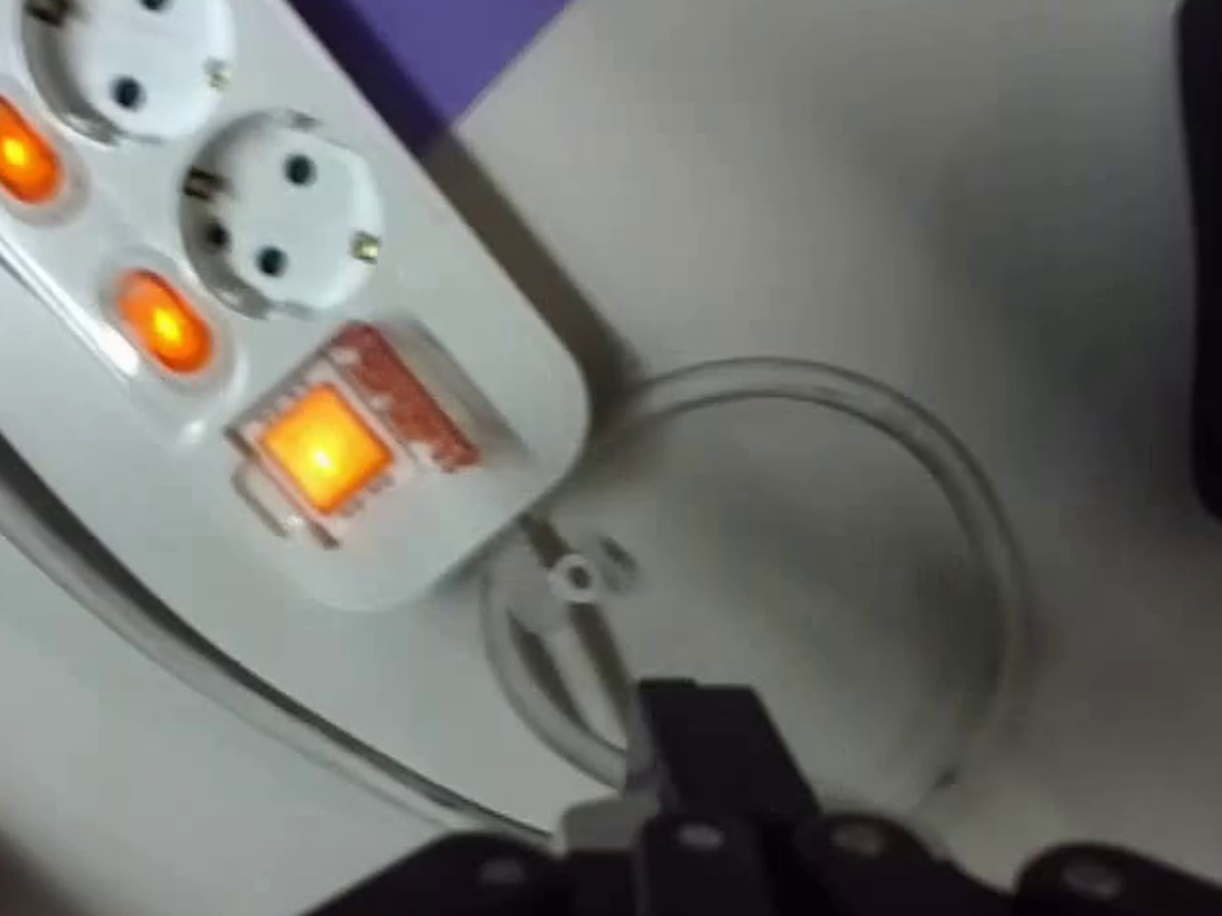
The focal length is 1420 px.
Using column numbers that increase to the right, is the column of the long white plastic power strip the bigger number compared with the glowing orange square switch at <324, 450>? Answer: no
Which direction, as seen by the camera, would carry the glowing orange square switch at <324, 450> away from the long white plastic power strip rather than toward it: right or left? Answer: right
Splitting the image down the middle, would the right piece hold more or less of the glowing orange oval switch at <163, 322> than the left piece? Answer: less
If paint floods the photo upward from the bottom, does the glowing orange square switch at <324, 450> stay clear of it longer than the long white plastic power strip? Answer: no
